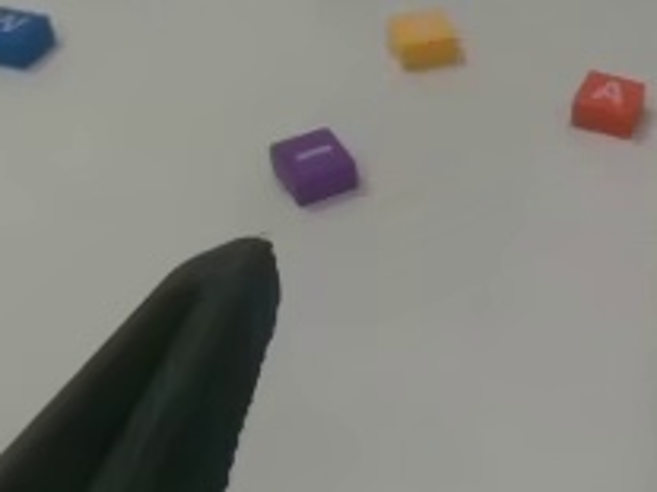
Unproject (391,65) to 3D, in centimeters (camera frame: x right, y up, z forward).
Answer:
(3.5, 9.4, 55.3)

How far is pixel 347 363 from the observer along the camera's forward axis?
0.402 metres

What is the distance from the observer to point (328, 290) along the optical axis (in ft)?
1.422

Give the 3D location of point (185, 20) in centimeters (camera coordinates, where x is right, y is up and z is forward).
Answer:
(-7.2, 12.0, 59.7)

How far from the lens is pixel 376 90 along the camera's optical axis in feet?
1.759

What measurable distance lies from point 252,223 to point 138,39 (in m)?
0.166

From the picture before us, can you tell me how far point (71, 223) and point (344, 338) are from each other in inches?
5.40

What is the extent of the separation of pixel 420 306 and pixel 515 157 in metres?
0.108

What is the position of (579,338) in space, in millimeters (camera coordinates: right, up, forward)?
(99, -36, 400)

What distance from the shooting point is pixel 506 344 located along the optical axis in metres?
0.403

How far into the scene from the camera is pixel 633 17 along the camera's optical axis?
575mm

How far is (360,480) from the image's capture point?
0.362 metres

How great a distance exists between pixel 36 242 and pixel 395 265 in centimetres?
14.9

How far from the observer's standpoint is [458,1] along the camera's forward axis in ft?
1.962

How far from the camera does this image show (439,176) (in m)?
0.483

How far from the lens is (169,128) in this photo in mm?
524
